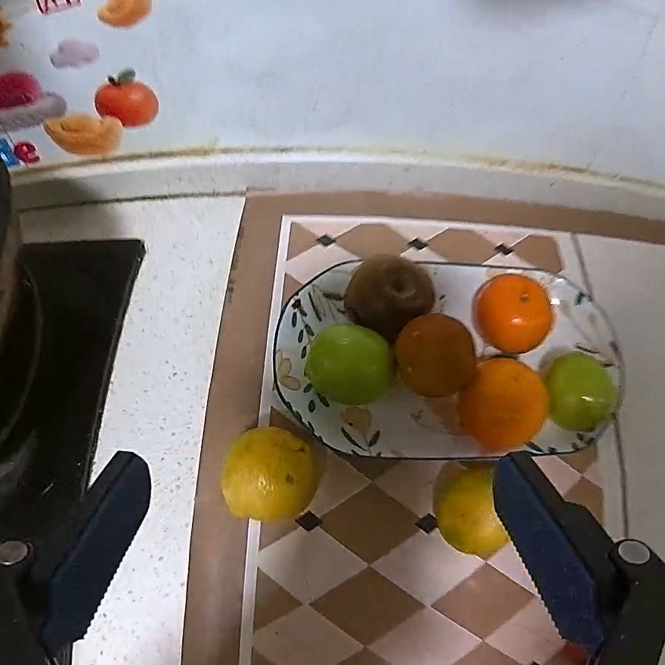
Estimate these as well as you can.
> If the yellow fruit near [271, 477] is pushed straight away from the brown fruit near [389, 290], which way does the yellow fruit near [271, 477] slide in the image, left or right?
left
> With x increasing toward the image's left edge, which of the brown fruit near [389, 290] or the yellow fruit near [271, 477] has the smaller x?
the brown fruit
